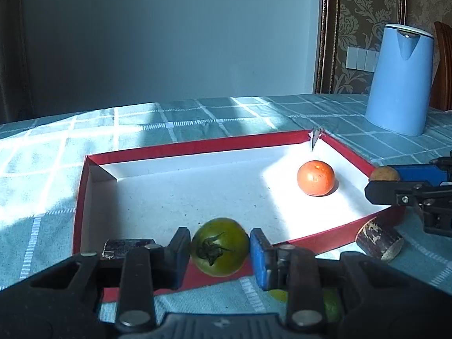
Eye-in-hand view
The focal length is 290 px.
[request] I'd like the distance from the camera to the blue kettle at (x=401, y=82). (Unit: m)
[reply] Somewhere near 0.511 m.
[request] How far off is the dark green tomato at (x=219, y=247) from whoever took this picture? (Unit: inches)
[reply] That's 5.5 in.
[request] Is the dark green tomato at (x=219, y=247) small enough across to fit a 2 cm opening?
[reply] no
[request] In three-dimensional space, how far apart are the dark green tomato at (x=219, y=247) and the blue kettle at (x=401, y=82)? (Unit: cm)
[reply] About 56.4 cm apart.
